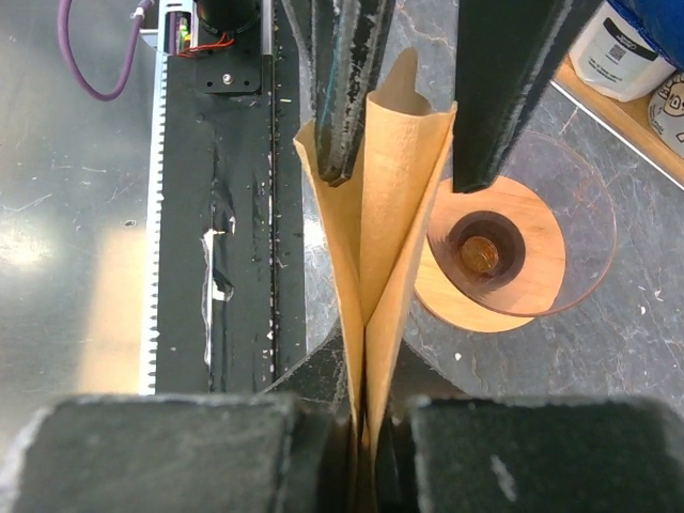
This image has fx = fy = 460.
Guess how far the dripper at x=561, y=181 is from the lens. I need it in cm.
Around 48.9 centimetres
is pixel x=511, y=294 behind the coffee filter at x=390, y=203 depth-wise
Yep
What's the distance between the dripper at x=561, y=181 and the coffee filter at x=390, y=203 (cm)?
Around 46.4 centimetres
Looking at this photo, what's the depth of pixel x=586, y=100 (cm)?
Around 50.1 centimetres
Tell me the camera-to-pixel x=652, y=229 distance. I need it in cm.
Around 47.8 centimetres
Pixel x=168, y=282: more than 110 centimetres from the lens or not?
Nope
